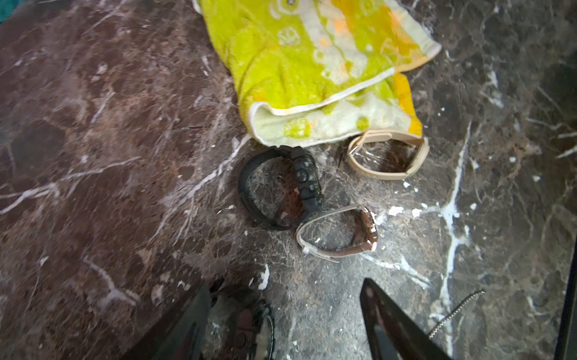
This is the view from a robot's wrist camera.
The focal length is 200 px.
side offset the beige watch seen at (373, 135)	Right: 3.6 inches
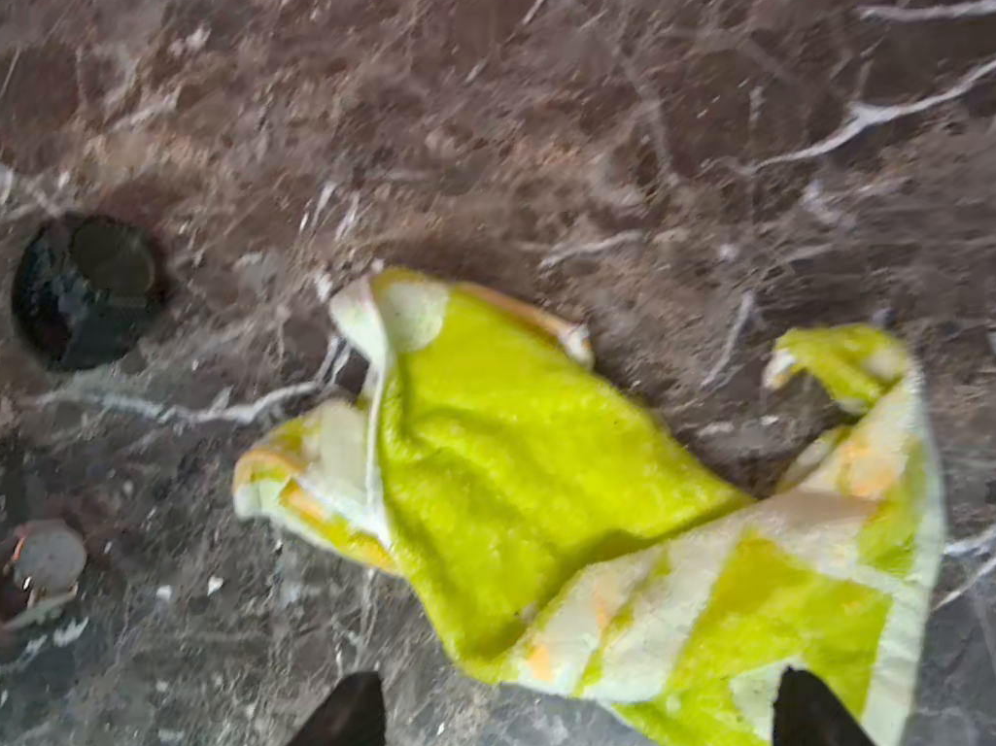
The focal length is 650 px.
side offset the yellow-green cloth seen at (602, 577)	Right: 0.4 inches
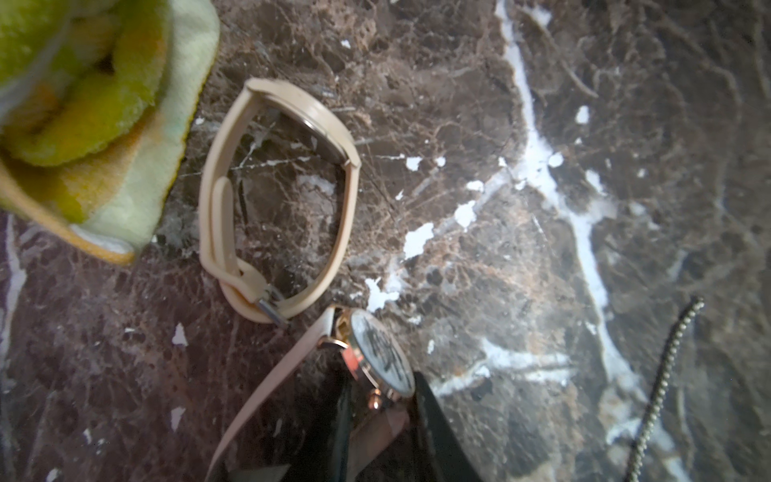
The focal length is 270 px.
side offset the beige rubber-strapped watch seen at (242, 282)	Left: 1.7 inches
